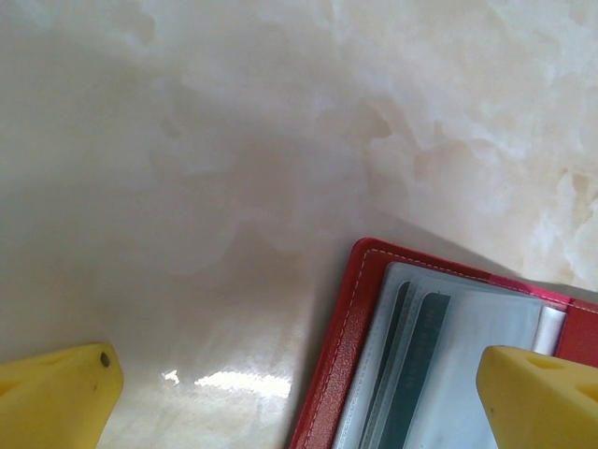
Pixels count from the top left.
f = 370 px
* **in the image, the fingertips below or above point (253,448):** above
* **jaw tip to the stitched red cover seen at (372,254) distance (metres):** 0.038
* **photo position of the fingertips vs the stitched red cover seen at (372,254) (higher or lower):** lower
